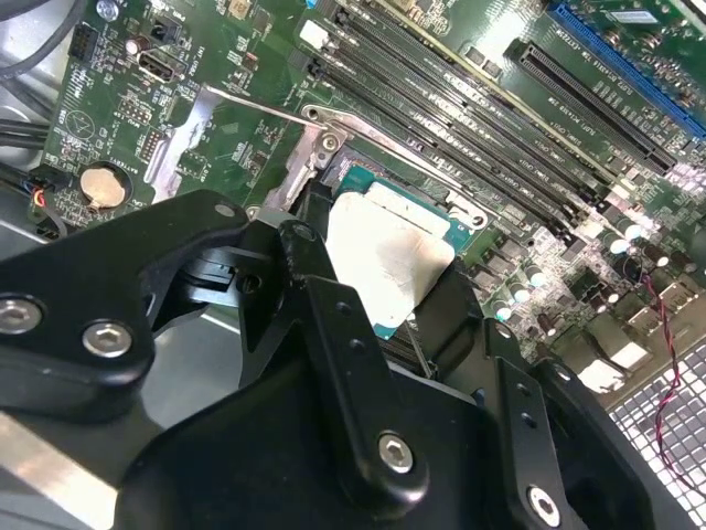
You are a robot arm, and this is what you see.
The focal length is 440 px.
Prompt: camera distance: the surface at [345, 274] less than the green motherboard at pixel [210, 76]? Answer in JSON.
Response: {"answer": true}

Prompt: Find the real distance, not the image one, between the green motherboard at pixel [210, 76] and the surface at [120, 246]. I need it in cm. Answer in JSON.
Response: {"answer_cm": 12.8}

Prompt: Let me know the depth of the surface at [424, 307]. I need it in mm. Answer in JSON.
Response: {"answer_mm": 152}

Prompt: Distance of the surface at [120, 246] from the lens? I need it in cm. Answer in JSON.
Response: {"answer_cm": 8.1}

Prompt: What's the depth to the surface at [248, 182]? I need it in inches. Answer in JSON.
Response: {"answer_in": 8.1}

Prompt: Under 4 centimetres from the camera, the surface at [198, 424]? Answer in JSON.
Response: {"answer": false}

